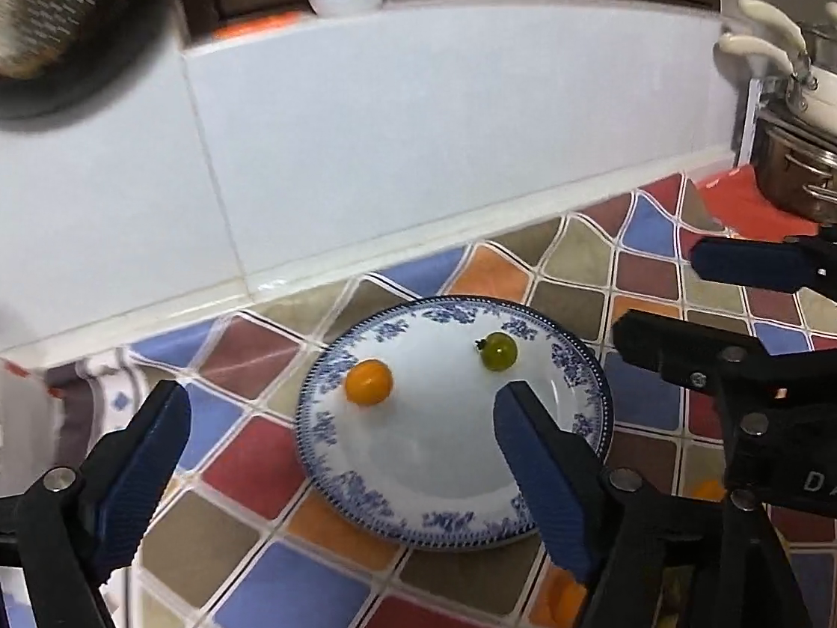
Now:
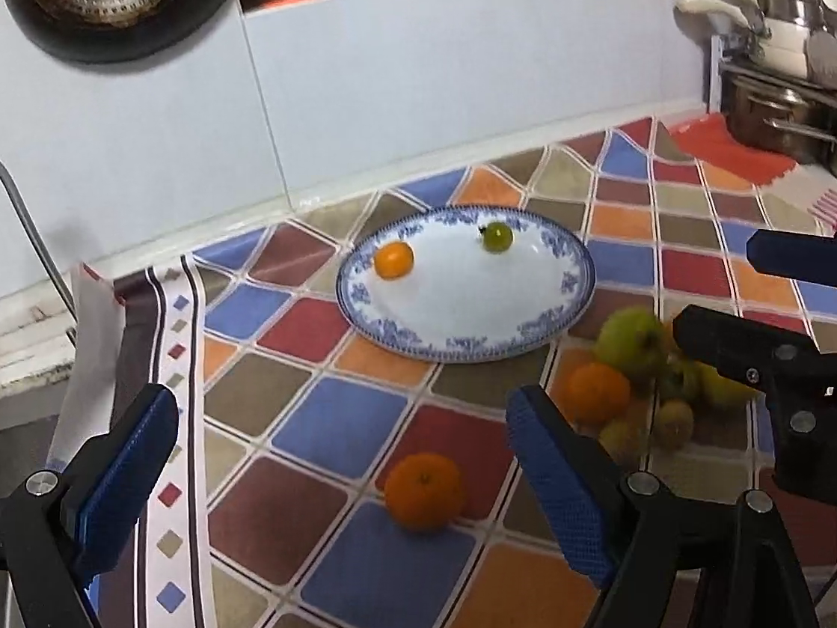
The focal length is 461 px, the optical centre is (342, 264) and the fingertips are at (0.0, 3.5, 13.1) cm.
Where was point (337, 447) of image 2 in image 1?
out of view
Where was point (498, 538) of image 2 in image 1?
out of view
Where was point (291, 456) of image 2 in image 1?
out of view
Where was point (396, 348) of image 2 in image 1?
[360, 523]
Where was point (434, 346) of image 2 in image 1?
[408, 524]
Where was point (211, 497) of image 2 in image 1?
out of view
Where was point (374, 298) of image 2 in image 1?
[341, 436]
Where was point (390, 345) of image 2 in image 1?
[354, 517]
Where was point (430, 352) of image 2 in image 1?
[402, 533]
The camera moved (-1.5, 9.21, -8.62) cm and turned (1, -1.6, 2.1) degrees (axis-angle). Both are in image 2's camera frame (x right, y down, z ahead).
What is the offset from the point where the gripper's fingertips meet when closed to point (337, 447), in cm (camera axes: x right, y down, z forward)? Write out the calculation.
Match in image 1: out of view, so can't triangulate
Depth by eye ≈ 26.9 cm
Right of the camera ≈ -0.3 cm
Down from the camera ≈ 11.4 cm
From the fingertips = (right, down, depth) - fingertips = (-0.3, 11.4, 26.9) - (0.0, 3.5, 13.1) = (-0.3, 7.9, 13.8) cm
Between the fingers? no
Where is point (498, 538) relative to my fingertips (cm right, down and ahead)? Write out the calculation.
Match in image 1: out of view, so can't triangulate
Depth by eye ≈ 19.6 cm
Right of the camera ≈ 8.0 cm
Down from the camera ≈ 14.1 cm
From the fingertips = (right, down, depth) - fingertips = (8.0, 14.1, 19.6) - (0.0, 3.5, 13.1) = (8.0, 10.6, 6.5) cm
Between the fingers? no
